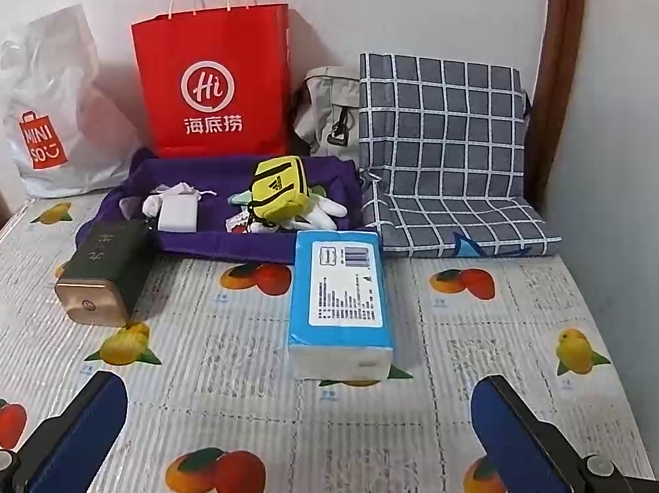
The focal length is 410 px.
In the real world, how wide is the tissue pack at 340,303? 8.8 cm
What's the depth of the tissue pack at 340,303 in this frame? 36.4 cm
